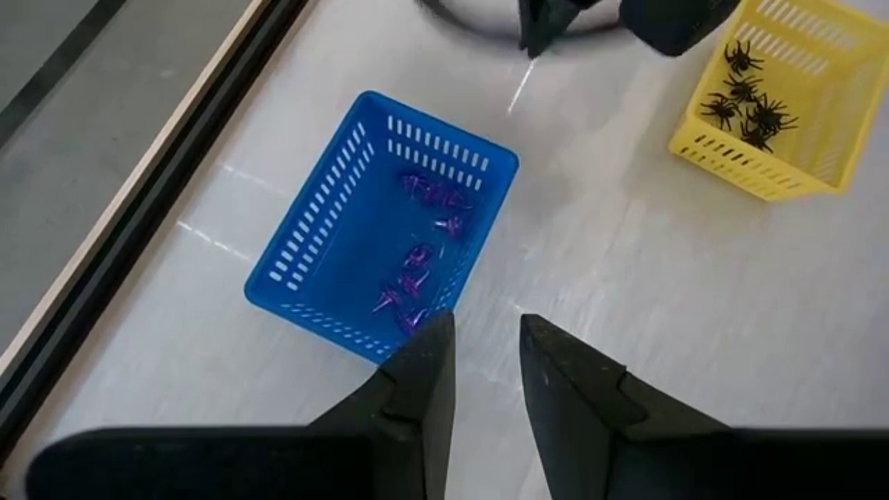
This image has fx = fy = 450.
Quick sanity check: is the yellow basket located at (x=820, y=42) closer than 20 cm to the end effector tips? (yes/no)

no

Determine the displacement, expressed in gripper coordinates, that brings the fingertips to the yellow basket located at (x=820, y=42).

right by 28.1 cm, up by 9.3 cm, forward by 29.0 cm

